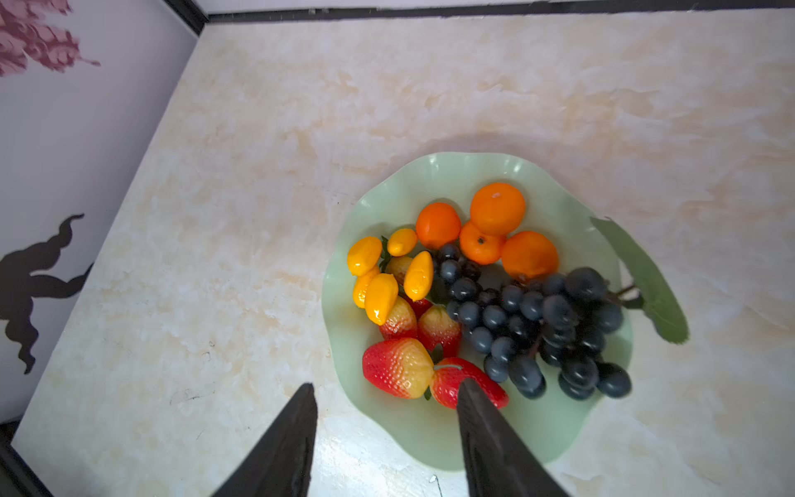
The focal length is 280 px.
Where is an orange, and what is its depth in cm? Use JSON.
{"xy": [498, 208], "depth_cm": 22.0}
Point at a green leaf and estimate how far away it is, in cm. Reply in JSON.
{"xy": [672, 323], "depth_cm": 14.6}
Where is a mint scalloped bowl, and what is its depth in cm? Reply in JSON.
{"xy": [445, 177], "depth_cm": 25.4}
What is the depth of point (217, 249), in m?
0.381
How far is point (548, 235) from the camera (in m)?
0.222
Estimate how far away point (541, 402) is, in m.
0.187
